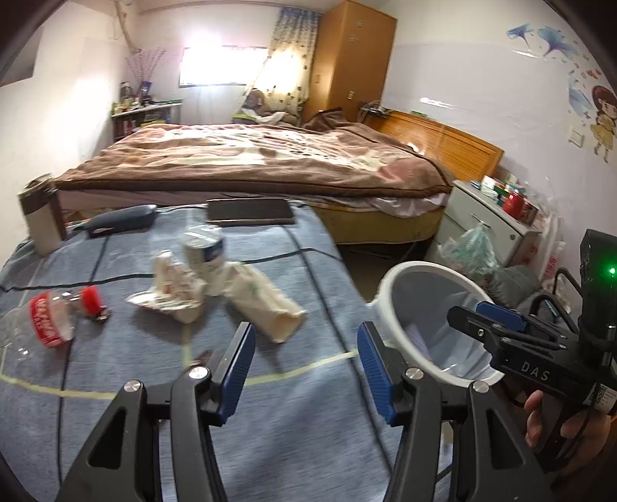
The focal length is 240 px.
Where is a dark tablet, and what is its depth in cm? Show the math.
Position in the image: (249, 211)
Edge pixels: (206, 213), (292, 211)
Span in the image = √((292 − 206)² + (213 − 211)²) = 86 px
Real span ≈ 15.4 cm
Depth = focal length × real span ÷ span in the image = 240 × 15.4 ÷ 86 = 43.0 cm
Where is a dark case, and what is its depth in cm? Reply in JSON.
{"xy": [120, 222], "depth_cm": 30.7}
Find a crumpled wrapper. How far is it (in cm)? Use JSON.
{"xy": [170, 286], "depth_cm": 23.5}
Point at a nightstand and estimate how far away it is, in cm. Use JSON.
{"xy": [490, 216], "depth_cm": 68.8}
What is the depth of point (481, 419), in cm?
4.7
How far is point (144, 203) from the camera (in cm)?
57.4
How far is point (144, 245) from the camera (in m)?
0.299
